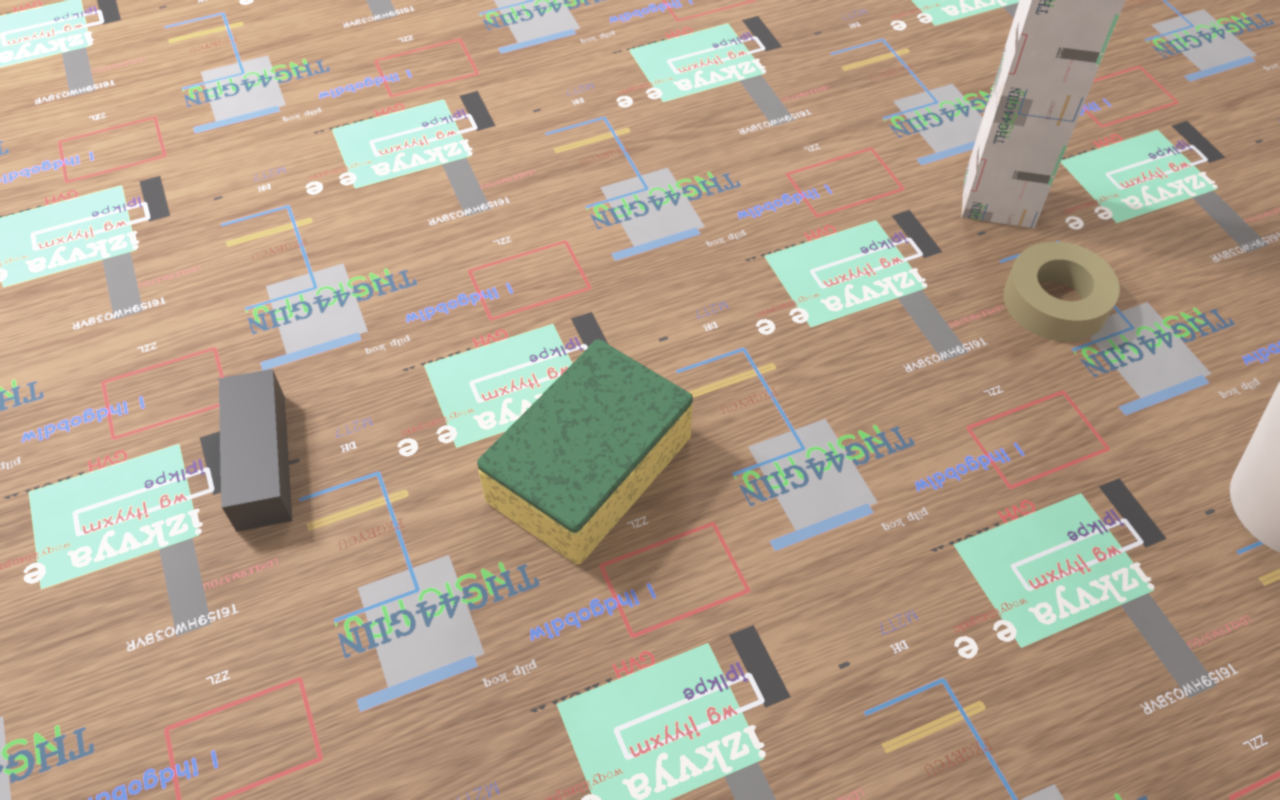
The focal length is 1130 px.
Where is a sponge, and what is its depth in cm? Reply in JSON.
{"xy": [586, 450], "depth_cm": 55.8}
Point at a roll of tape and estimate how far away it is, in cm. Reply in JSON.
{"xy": [1053, 310], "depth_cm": 63.6}
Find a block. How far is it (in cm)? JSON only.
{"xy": [254, 451], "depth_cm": 57.4}
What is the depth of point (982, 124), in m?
0.68
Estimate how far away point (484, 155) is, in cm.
73.7
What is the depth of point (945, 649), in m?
0.54
